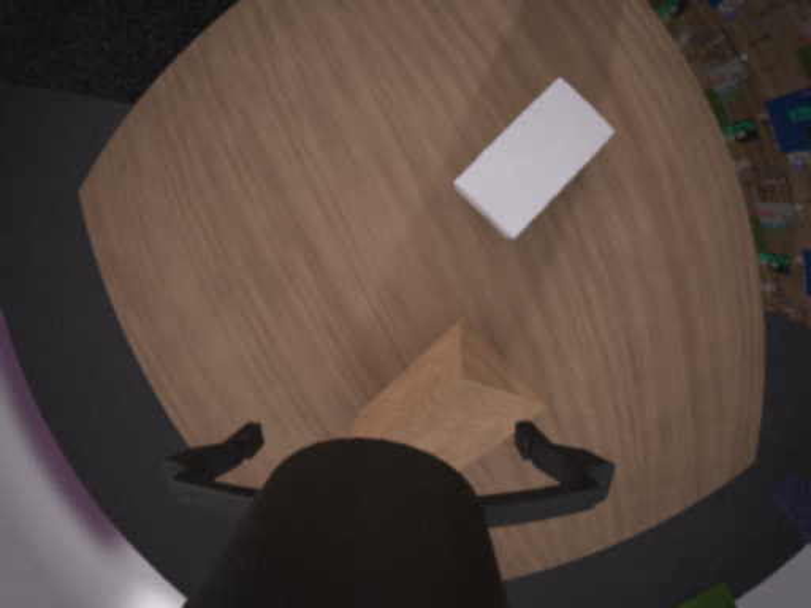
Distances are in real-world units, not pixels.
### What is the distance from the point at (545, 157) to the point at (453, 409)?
approximately 14.8 cm

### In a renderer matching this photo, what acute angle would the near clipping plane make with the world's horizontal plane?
approximately 17°

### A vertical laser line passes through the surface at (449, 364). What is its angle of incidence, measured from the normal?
approximately 90°

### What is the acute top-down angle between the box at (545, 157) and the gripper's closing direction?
approximately 46°

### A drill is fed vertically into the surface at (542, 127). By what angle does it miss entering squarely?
approximately 0°

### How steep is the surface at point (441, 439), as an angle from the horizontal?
approximately 42°

